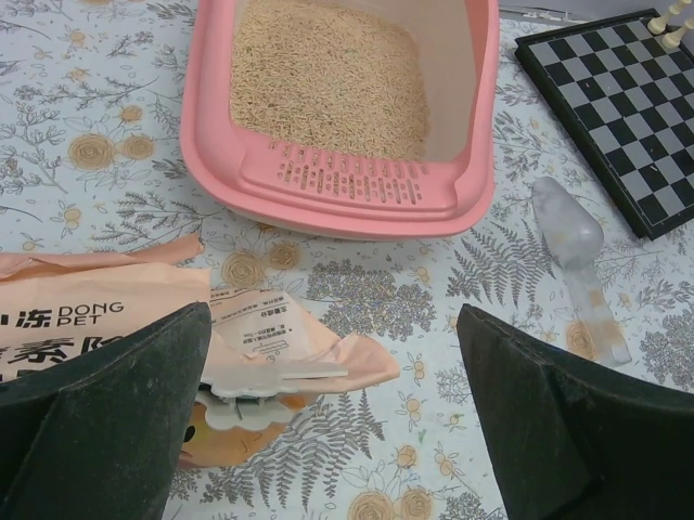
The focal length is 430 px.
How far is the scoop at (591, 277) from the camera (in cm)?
49.2
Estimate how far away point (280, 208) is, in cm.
33.1
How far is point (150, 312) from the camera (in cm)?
24.5
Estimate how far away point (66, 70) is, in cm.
41.8
